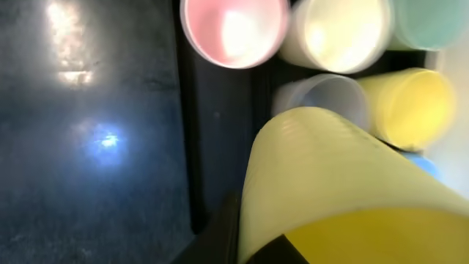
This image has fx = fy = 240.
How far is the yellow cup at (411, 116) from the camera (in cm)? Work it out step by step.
Physical size ≈ 7.6 cm
Edges: (403, 71), (418, 148)
Size in the image = √((418 − 403)² + (148 − 71)²) = 78 px
Depth = focal length × physical size ÷ size in the image = 240 × 7.6 ÷ 78 = 23.4 cm
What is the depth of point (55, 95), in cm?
22.8
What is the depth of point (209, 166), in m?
0.273
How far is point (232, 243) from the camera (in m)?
0.063
